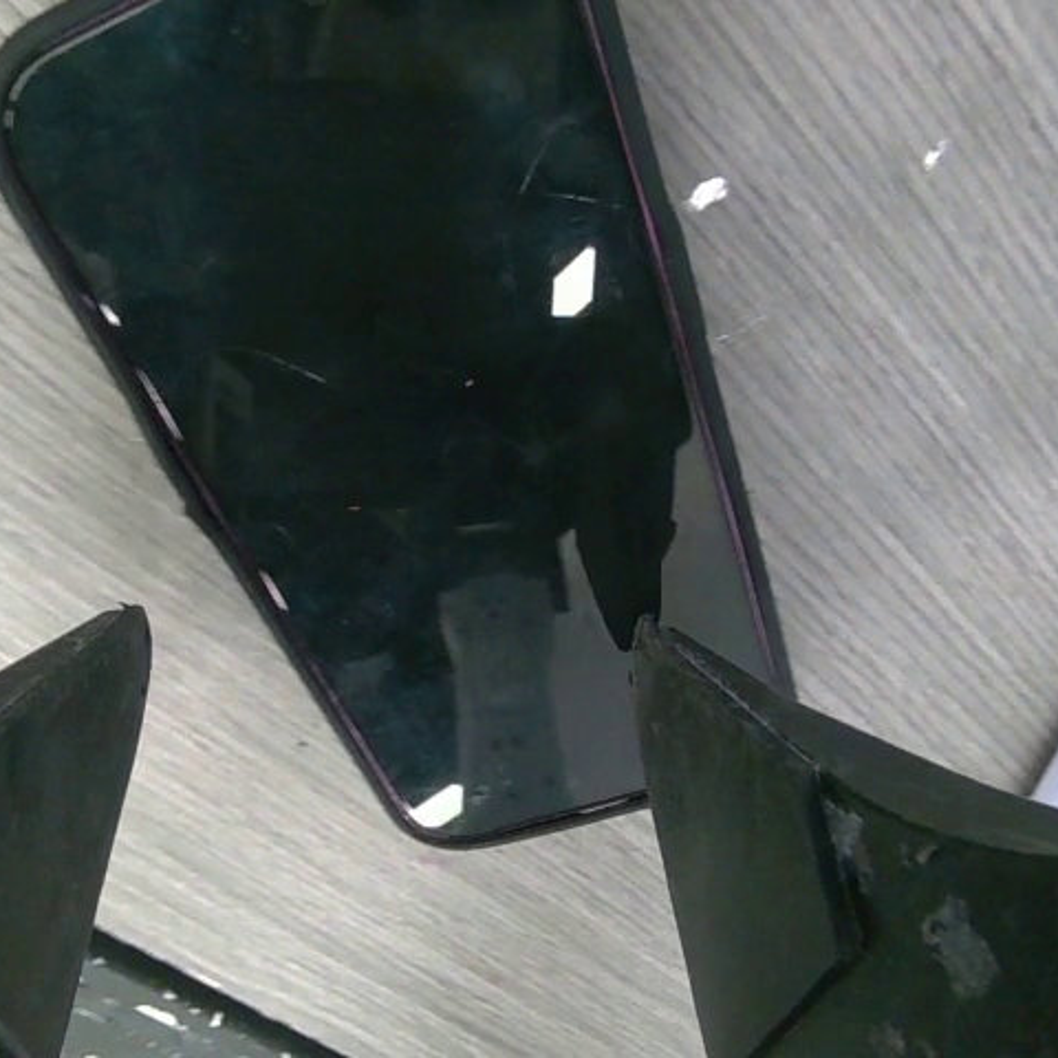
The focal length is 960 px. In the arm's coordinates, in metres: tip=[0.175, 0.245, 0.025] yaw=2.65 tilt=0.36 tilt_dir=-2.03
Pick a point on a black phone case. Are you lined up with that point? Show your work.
Black phone case: at (16, 60)
Spot straight below the gripper: (383, 624)
Gap right in the picture ~ -0.042 m
Gap up in the picture ~ 0.082 m
Picture right, in the arm's axes = (cos(yaw), sin(yaw)) = (cos(2.65), sin(2.65)) = (-0.882, 0.472)
Picture up, in the arm's axes = (-sin(yaw), cos(yaw)) = (-0.472, -0.882)
Move = gap right * picture right + gap up * picture up = -0.042 * (-0.882, 0.472) + 0.082 * (-0.472, -0.882) = (-0.002, -0.092) m
New position = tip + move = (0.175, 0.245) + (-0.002, -0.092) = (0.173, 0.153) m
Distance to move = sqrt((-0.002)**2 + (-0.092)**2) = 0.092 m
Lined up (within 0.02 m)? 0.092 >= 0.02, so no
